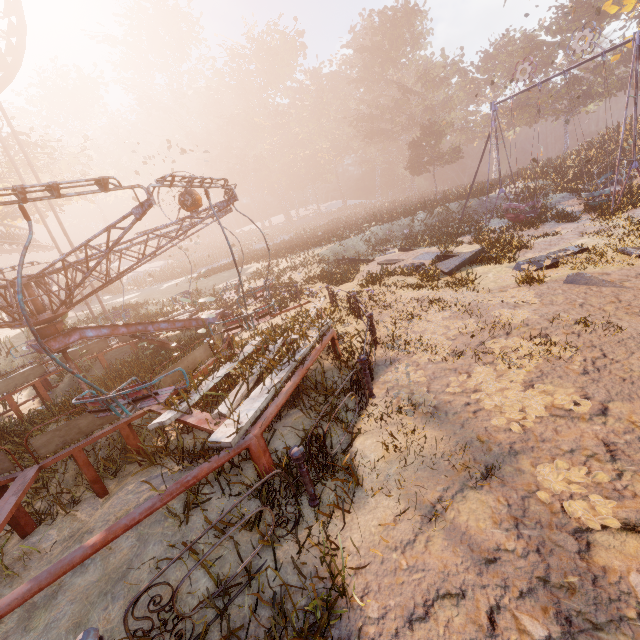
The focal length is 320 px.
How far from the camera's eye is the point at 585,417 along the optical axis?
3.67 m

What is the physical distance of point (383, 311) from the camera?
8711mm

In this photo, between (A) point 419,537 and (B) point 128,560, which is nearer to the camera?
(A) point 419,537

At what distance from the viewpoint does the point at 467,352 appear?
5.67 meters

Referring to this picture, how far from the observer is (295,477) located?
3.76 m

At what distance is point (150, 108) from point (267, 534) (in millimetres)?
66325

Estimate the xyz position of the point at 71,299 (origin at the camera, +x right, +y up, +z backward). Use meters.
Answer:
(-5.74, 0.47, -7.39)

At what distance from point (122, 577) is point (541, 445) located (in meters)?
4.85

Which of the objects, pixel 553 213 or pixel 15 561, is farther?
pixel 553 213

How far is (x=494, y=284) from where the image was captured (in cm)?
941

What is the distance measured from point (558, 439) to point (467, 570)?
1815mm

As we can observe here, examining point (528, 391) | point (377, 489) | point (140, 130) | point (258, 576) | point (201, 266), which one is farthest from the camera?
point (140, 130)

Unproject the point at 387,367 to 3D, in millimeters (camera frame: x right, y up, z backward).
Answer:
(1254, -883, -5945)

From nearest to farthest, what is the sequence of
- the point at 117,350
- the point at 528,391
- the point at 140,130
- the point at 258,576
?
1. the point at 258,576
2. the point at 528,391
3. the point at 117,350
4. the point at 140,130

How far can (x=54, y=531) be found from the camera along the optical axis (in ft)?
15.9

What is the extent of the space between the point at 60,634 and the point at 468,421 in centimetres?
498

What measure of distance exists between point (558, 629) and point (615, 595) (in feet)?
1.60

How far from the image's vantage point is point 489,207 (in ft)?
77.3

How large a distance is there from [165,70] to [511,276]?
72.4m

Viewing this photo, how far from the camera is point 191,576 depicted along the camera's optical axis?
11.1 feet

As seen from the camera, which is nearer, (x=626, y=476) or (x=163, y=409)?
(x=626, y=476)

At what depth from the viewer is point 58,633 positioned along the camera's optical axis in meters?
3.25

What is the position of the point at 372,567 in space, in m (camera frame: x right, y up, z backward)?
(0.46, -2.17, -2.81)
